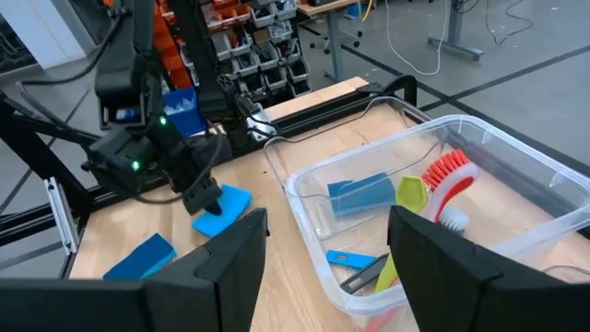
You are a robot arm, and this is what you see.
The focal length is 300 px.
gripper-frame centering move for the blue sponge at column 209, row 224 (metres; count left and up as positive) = (+0.16, -0.22)
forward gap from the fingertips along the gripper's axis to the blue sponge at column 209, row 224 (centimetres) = 35
